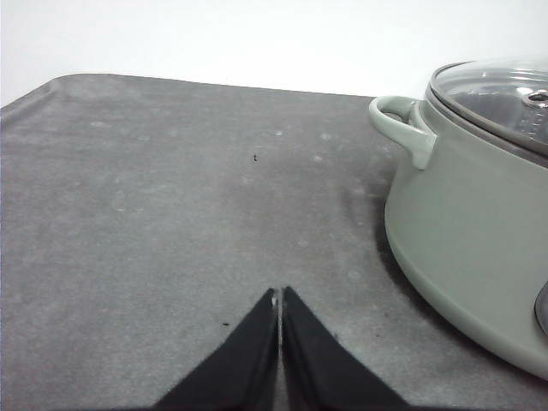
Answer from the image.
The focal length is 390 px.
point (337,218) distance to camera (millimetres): 377
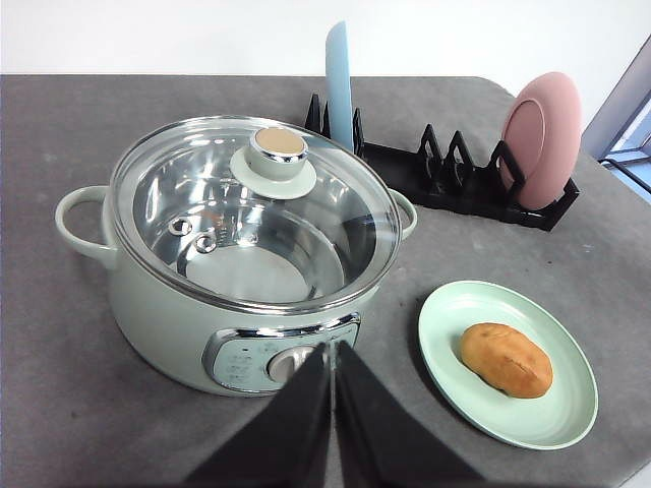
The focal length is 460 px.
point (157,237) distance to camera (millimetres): 434
